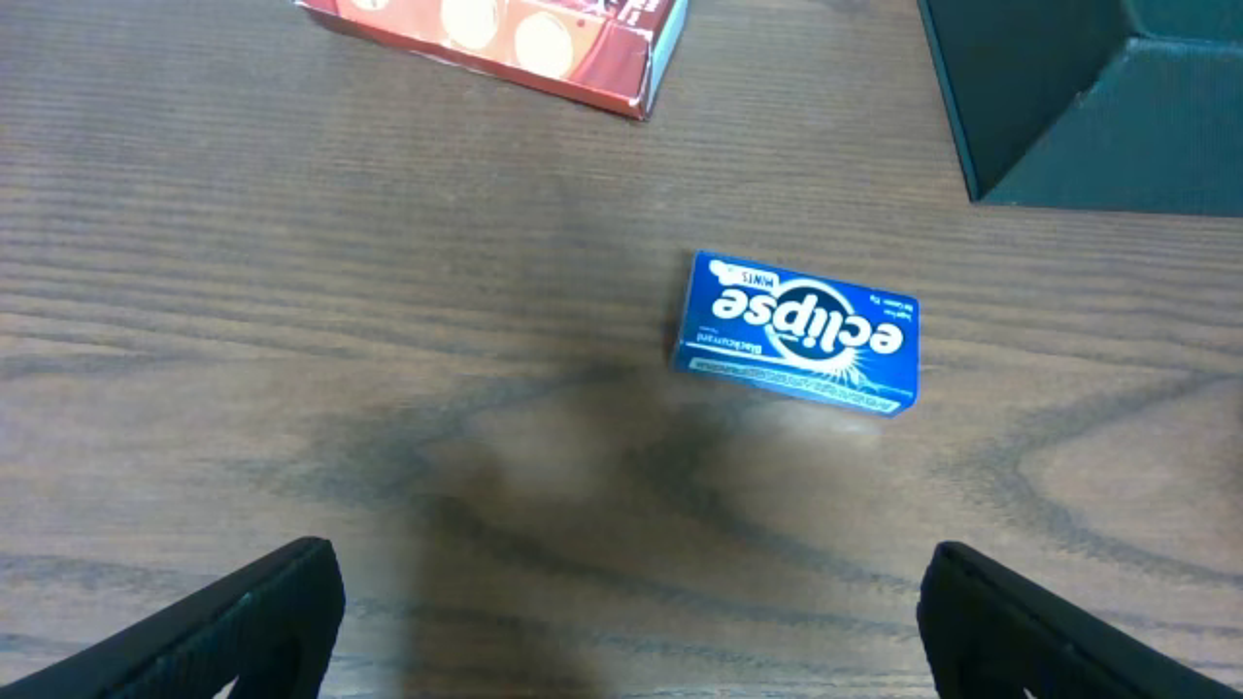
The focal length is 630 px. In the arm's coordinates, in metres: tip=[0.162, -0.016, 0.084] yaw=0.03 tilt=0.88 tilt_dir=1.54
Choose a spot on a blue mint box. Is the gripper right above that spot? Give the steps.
Blue mint box: pixel (805, 336)
Going straight down, the gripper lands at: (595, 602)
Error right in the picture ≈ 0.063 m
Error up in the picture ≈ 0.077 m
Picture right, in the arm's axes = (cos(yaw), sin(yaw)) = (cos(0.03), sin(0.03)) = (1.000, 0.030)
Picture up, in the arm's axes = (-sin(yaw), cos(yaw)) = (-0.030, 1.000)
Move = error right × picture right + error up × picture up = 0.063 × (1.000, 0.030) + 0.077 × (-0.030, 1.000) = (0.061, 0.079) m
Target = tip + move = (0.162, -0.016) + (0.061, 0.079) = (0.223, 0.063) m
Length of the move = √(0.061² + 0.079²) = 0.100 m
Lined up (within 0.02 m)? 0.100 ≥ 0.02, so no
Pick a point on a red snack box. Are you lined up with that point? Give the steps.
Red snack box: pixel (585, 49)
Going straight down, the gripper lands at: (595, 602)
Error right in the picture ≈ -0.011 m
Error up in the picture ≈ 0.183 m
Picture right, in the arm's axes = (cos(yaw), sin(yaw)) = (cos(0.03), sin(0.03)) = (1.000, 0.030)
Picture up, in the arm's axes = (-sin(yaw), cos(yaw)) = (-0.030, 1.000)
Move = error right × picture right + error up × picture up = -0.011 × (1.000, 0.030) + 0.183 × (-0.030, 1.000) = (-0.016, 0.183) m
Target = tip + move = (0.162, -0.016) + (-0.016, 0.183) = (0.146, 0.167) m
Length of the move = √((-0.016)² + 0.183²) = 0.184 m
Lined up (within 0.02 m)? 0.184 ≥ 0.02, so no
